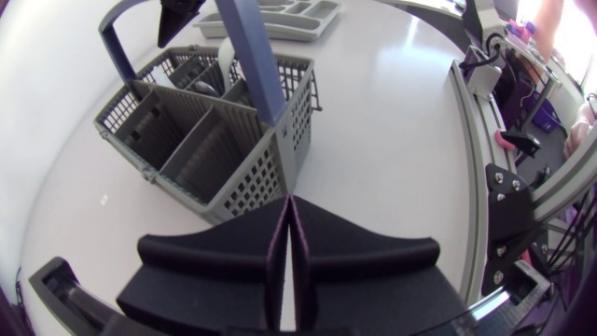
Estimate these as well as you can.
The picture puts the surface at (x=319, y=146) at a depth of 264 mm.
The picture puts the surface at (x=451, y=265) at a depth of 158 mm.
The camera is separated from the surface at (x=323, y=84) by 333 mm.
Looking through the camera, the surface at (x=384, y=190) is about 222 mm away.
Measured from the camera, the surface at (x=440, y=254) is 169 mm away.
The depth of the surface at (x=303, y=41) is 429 mm.
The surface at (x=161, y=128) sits 233 mm from the camera.
